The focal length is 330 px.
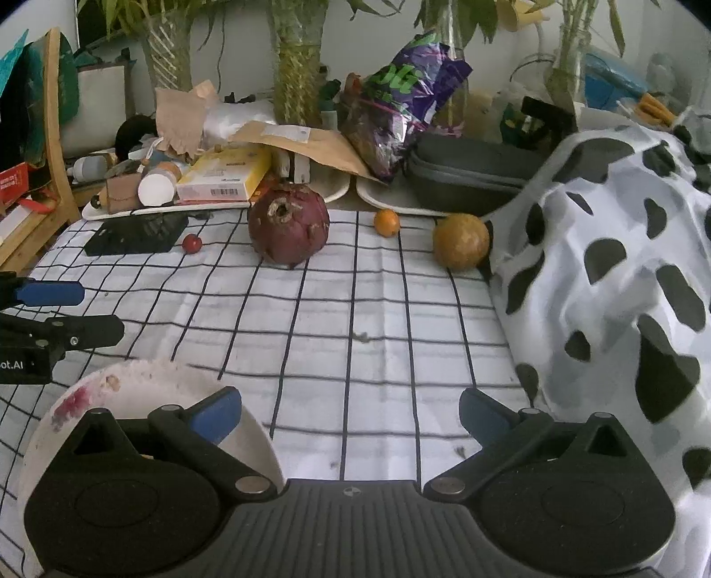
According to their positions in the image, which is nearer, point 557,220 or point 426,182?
point 557,220

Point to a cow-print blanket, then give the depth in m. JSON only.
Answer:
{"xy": [621, 267], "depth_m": 0.214}

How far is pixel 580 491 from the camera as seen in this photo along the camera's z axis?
0.149 ft

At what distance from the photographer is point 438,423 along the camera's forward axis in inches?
8.13

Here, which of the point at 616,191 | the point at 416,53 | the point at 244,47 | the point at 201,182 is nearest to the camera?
the point at 616,191

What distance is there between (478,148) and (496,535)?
420 mm

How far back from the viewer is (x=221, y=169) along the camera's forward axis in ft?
1.29

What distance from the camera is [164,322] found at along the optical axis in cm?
26.0

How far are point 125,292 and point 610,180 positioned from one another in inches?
19.88

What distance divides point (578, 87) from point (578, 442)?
0.61 metres

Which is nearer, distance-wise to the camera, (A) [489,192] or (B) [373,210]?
(A) [489,192]

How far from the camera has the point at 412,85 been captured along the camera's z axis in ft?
1.11

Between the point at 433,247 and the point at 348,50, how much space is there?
79.4cm

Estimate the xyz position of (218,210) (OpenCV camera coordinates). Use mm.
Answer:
(-167, -124, 380)

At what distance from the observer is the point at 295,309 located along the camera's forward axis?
0.28 meters

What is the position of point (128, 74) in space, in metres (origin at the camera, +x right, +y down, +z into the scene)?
(-0.692, -0.727, 0.654)

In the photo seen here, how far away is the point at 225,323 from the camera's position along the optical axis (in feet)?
0.86

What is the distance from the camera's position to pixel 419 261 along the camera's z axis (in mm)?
324

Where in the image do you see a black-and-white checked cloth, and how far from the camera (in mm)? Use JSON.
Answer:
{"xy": [355, 311], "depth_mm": 273}
